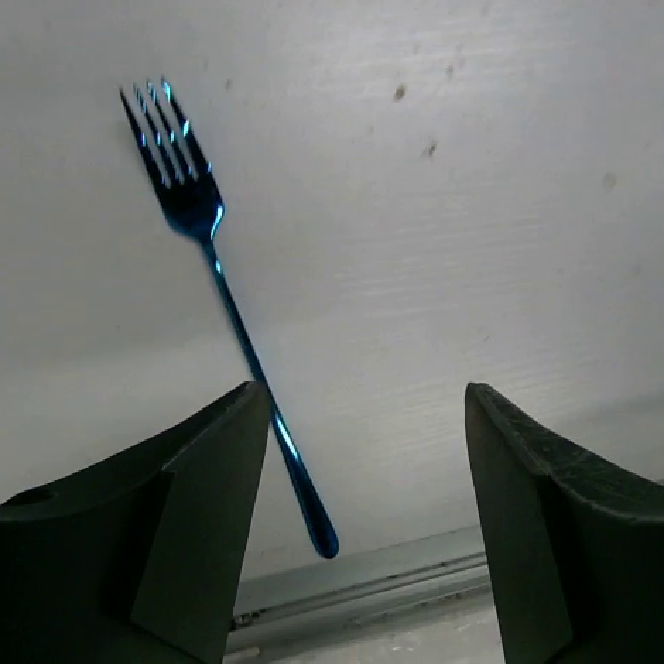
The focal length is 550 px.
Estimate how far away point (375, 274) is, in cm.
24.9
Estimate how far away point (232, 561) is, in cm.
11.6
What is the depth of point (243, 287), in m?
0.237
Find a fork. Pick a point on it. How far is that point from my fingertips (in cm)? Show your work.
Where the fingertips would meet: at (362, 393), depth ≈ 14.9 cm
Fork: at (184, 184), depth ≈ 22.3 cm
Forward = object depth - fingertip depth = 22.3 - 14.9 = 7.4 cm
Right of the fingertips ≈ -7.5 cm
Down from the fingertips ≈ -7.6 cm
Distance = sqrt(forward^2 + right^2 + down^2) = sqrt(7.4^2 + (-7.5)^2 + (-7.6)^2) = 13.0 cm
